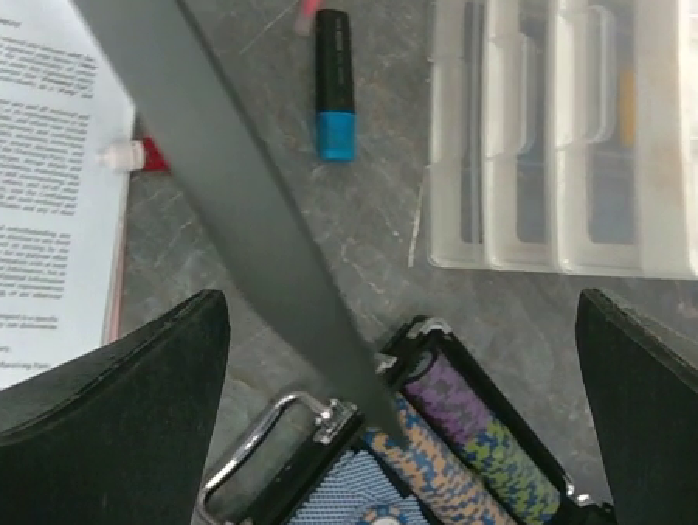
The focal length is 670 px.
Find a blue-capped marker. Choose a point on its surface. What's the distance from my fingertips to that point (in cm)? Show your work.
Where the fingertips would meet: at (402, 300), depth ≈ 15.0 cm
Blue-capped marker: at (337, 117), depth ≈ 46.1 cm
Forward = object depth - fingertip depth = 46.1 - 15.0 = 31.1 cm
Right of the fingertips ≈ -4.8 cm
Down from the fingertips ≈ -9.0 cm
Straight-line distance = √(forward² + right² + down²) = √(31.1² + (-4.8)² + (-9.0)²) = 32.7 cm
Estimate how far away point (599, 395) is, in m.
0.130
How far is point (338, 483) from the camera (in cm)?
44.4
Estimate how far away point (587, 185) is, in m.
0.403
